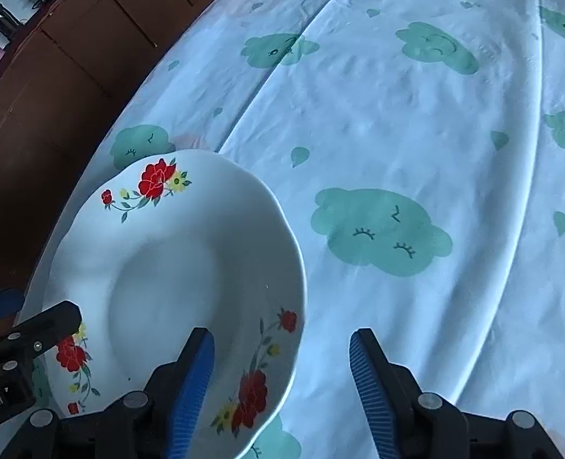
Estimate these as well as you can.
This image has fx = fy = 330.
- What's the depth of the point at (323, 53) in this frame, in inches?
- Its depth is about 8.4 inches.
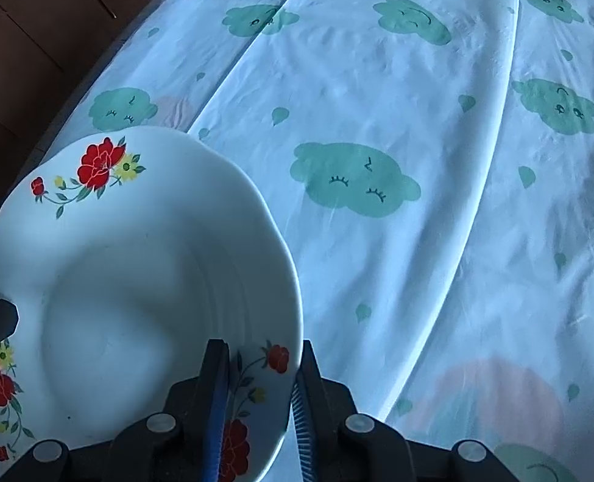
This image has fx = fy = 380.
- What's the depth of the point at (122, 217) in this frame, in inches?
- Its depth is about 5.9 inches.
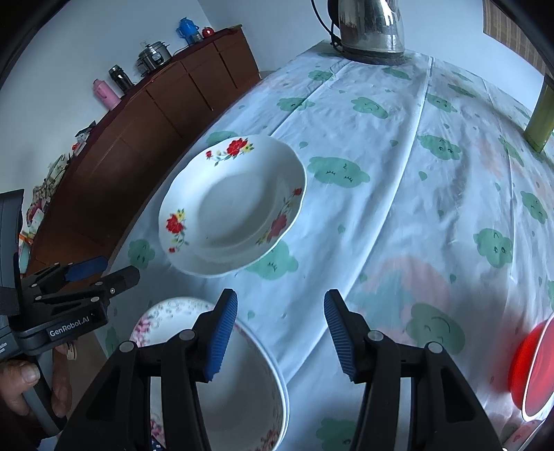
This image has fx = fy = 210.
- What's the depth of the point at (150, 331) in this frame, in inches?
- Its depth is about 6.9 inches.
